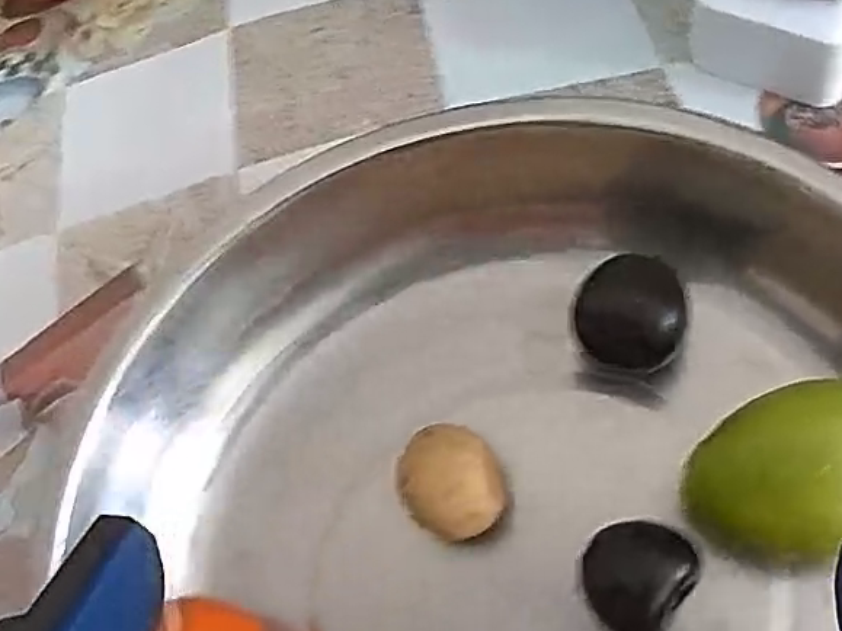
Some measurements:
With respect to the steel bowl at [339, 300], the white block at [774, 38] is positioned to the right in the frame.
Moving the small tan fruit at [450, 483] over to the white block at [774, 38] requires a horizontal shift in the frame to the right.
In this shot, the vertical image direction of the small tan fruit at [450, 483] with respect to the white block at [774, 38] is down.
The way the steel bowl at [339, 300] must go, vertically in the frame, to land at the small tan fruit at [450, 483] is down.
